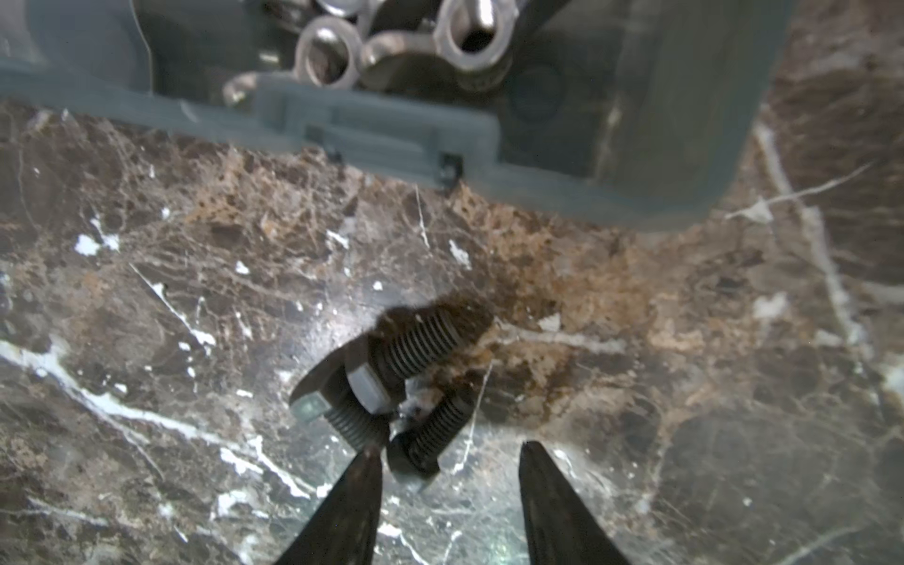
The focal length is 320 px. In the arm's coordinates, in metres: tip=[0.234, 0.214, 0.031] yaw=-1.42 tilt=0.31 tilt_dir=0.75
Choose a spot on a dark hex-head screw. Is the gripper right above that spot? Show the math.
Dark hex-head screw: pixel (415, 448)
Where the gripper would land: (454, 437)
Gap right in the image ~ -0.013 m
Gap up in the image ~ -0.004 m
Image right, in the arm's axes = (cos(yaw), sin(yaw)) = (cos(-1.42), sin(-1.42)) = (0.150, -0.989)
Image up, in the arm's axes = (-sin(yaw), cos(yaw)) = (0.989, 0.150)
Move = gap right * image right + gap up * image up = -0.013 * (0.150, -0.989) + (-0.004) * (0.989, 0.150) = (-0.006, 0.012) m
New position = tip + move = (0.234, 0.214) + (-0.006, 0.012) = (0.228, 0.226) m
Distance to move = sqrt((-0.006)**2 + 0.012**2) = 0.013 m
Lined up (within 0.02 m)? 0.013 < 0.02, so yes
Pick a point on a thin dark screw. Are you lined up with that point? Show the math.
Thin dark screw: pixel (362, 428)
Where the gripper would land: (454, 437)
Gap right in the image ~ -0.030 m
Gap up in the image ~ 0.002 m
Image right, in the arm's axes = (cos(yaw), sin(yaw)) = (cos(-1.42), sin(-1.42)) = (0.150, -0.989)
Image up, in the arm's axes = (-sin(yaw), cos(yaw)) = (0.989, 0.150)
Move = gap right * image right + gap up * image up = -0.030 * (0.150, -0.989) + 0.002 * (0.989, 0.150) = (-0.003, 0.030) m
New position = tip + move = (0.234, 0.214) + (-0.003, 0.030) = (0.231, 0.244) m
Distance to move = sqrt((-0.003)**2 + 0.030**2) = 0.030 m
Lined up (within 0.02 m)? 0.030 >= 0.02, so no
